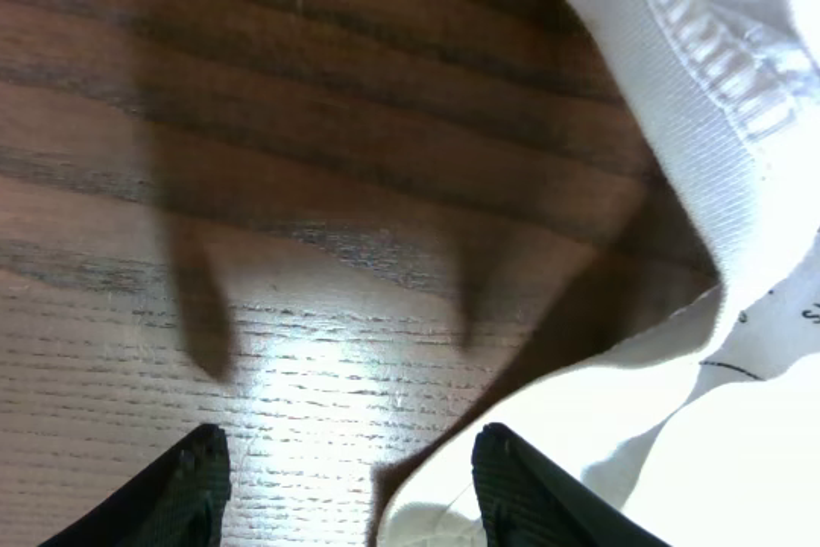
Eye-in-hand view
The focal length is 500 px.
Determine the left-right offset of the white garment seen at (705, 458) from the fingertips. Right by 9.2 cm
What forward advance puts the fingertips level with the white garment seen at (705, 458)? 2.2 cm
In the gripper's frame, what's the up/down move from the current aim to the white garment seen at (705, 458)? Down by 2.6 cm
